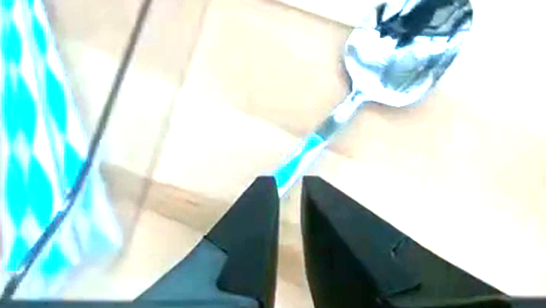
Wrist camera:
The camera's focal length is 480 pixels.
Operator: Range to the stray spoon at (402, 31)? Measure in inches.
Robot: 7.7 in.
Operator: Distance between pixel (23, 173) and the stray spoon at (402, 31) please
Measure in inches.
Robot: 6.5 in.
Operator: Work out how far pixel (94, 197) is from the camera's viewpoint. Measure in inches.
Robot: 7.9 in.
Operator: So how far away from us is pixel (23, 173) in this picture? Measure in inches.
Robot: 7.7 in.
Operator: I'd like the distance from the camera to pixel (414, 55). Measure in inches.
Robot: 7.7 in.
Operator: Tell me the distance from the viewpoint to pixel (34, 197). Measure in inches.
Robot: 7.6 in.
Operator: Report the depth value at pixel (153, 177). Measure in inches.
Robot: 8.4 in.
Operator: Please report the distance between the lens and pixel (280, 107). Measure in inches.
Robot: 8.5 in.
